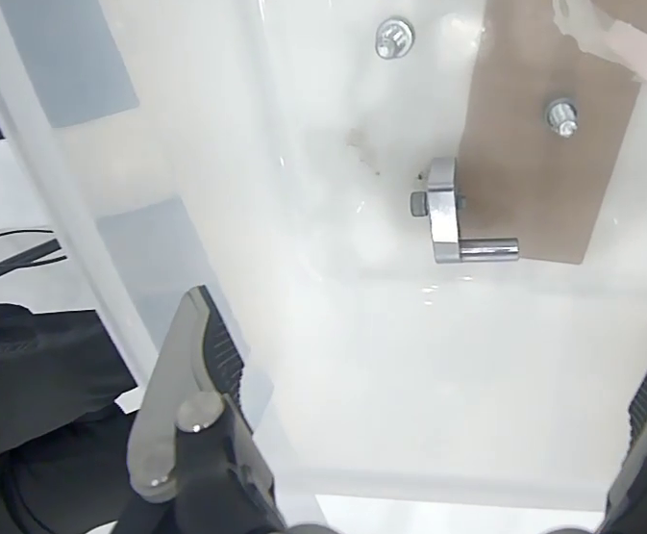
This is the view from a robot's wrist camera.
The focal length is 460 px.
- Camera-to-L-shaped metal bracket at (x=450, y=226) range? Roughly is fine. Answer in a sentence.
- The depth of the L-shaped metal bracket at (x=450, y=226) is 18 cm.
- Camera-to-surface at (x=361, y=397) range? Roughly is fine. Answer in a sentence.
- The depth of the surface at (x=361, y=397) is 28 cm.
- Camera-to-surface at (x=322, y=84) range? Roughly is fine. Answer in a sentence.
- The depth of the surface at (x=322, y=84) is 17 cm.
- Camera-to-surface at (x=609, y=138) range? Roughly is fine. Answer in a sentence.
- The depth of the surface at (x=609, y=138) is 15 cm.
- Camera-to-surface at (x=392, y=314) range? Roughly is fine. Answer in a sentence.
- The depth of the surface at (x=392, y=314) is 23 cm.
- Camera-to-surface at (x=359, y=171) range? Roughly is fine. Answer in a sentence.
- The depth of the surface at (x=359, y=171) is 19 cm.
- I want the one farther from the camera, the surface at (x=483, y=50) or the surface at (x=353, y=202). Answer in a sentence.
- Between the surface at (x=483, y=50) and the surface at (x=353, y=202), the greater distance from the camera belongs to the surface at (x=353, y=202).
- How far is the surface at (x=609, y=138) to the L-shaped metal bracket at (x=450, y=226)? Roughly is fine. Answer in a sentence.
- The distance separating the surface at (x=609, y=138) and the L-shaped metal bracket at (x=450, y=226) is roughly 7 cm.
